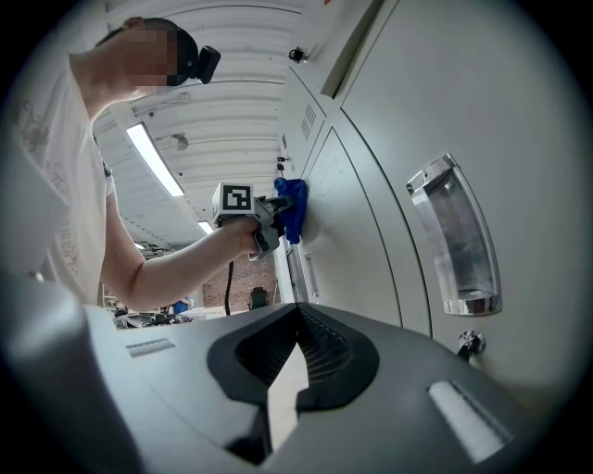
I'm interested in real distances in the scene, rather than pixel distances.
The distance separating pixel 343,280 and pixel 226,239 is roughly 0.215 m.
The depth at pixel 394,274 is 0.115 m.
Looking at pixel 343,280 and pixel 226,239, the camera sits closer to pixel 343,280.
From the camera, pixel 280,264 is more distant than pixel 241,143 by 2.321 m.
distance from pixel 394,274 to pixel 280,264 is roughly 3.867 m
